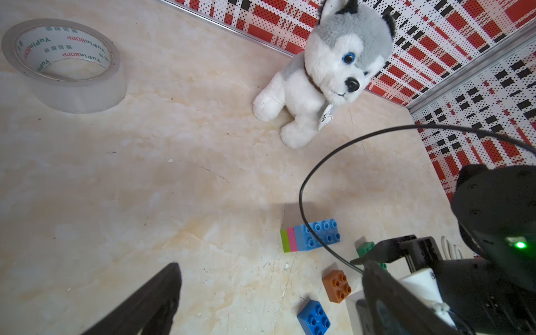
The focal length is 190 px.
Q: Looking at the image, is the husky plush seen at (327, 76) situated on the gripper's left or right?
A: right
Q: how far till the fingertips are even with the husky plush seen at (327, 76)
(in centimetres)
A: 22.2
